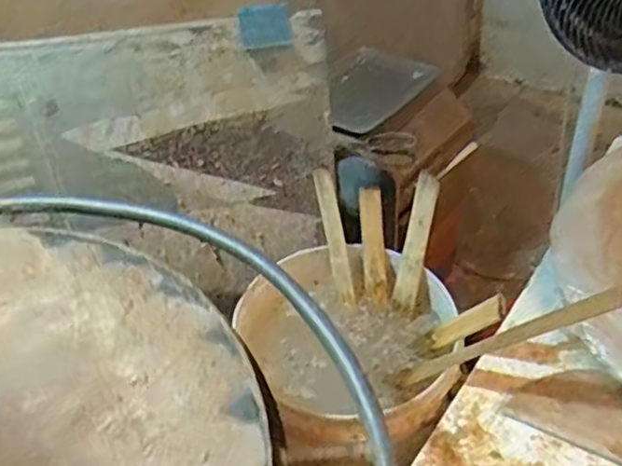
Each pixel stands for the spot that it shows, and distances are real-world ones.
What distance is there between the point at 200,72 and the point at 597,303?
2.001 feet

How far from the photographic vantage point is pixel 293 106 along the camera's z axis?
0.972 metres

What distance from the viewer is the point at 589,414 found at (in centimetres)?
73.1

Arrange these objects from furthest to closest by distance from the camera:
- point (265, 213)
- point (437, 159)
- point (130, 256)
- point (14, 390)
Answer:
point (437, 159) > point (265, 213) > point (130, 256) > point (14, 390)

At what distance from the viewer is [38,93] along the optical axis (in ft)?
3.032

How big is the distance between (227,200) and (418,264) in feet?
1.078

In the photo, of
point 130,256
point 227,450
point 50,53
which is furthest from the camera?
point 50,53

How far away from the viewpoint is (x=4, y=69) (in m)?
0.897

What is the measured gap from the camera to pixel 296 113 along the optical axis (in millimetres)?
976

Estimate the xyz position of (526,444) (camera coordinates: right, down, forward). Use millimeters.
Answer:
(230, 225, 709)

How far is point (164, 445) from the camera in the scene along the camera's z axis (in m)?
0.520

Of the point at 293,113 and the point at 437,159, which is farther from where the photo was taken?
the point at 437,159

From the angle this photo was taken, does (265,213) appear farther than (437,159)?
No

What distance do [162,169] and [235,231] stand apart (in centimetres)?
15.2

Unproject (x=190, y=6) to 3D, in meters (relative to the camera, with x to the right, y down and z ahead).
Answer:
(-0.242, -0.458, 1.363)

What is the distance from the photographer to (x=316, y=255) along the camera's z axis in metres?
0.953

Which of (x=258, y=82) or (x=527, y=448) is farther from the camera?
(x=258, y=82)

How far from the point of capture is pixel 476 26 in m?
2.565

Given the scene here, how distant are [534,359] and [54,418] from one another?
0.537 meters

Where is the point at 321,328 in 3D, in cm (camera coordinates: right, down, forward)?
(1.0, 9.0, 63.1)

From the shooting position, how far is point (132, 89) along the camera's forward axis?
948mm

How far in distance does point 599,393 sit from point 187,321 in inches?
18.32

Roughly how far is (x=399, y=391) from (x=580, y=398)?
0.686 feet
